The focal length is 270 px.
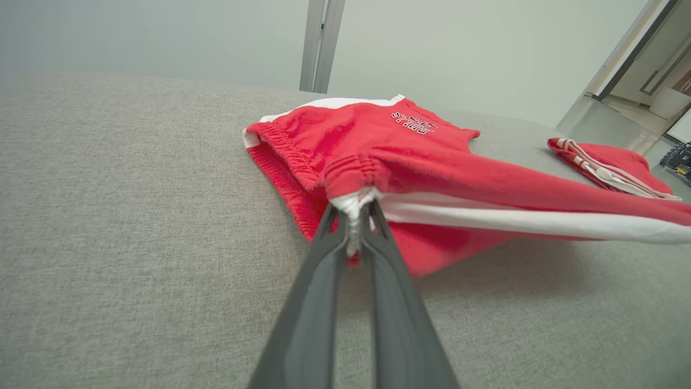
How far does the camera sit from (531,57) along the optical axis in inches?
31.37

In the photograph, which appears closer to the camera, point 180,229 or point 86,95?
point 180,229

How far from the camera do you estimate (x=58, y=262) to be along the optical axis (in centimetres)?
13.8

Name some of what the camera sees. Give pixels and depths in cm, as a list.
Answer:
- shorts (432,156): 12.2 cm

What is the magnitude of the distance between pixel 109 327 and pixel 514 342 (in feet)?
0.77

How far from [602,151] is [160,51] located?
2.846ft

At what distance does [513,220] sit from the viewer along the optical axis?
127mm

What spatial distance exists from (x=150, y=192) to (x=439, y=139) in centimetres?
29.9

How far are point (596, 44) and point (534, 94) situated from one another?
0.23 meters

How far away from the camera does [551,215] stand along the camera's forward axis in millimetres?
130

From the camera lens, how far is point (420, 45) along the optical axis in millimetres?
693

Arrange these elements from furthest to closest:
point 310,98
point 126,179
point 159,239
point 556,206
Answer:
1. point 310,98
2. point 126,179
3. point 159,239
4. point 556,206

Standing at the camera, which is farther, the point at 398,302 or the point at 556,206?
the point at 556,206

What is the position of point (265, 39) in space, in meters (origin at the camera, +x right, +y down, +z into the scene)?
(-0.179, -0.334, 0.599)

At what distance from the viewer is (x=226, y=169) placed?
0.22m

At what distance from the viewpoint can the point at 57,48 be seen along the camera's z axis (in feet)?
1.66

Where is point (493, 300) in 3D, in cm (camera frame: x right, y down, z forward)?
(10.7, 8.3, 18.8)

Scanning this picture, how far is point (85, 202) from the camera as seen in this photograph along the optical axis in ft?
0.55
